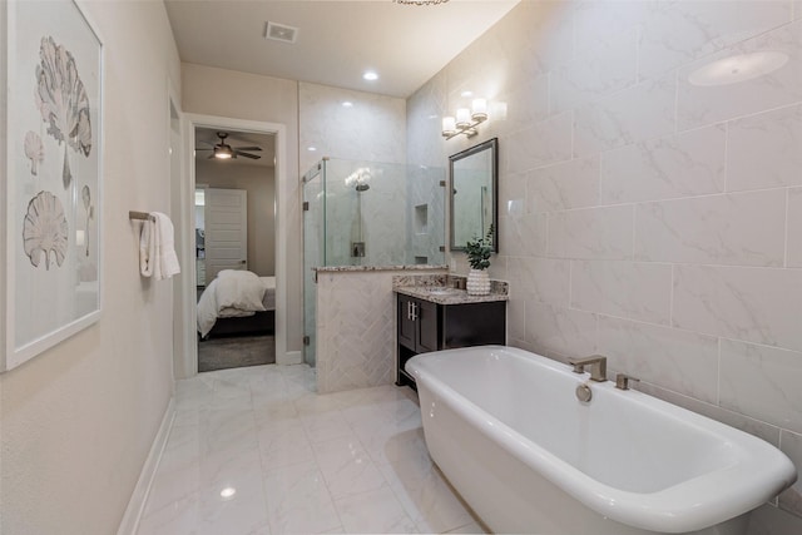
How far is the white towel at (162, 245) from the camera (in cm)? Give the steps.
Edges: (159, 212), (159, 280)
Physical size ≈ 33.6 cm
Apparent size = 280 - 212 = 68 px
Focal length ≈ 390 px
Depth = focal length × physical size / apparent size = 390 × 33.6 / 68 = 192.7 cm
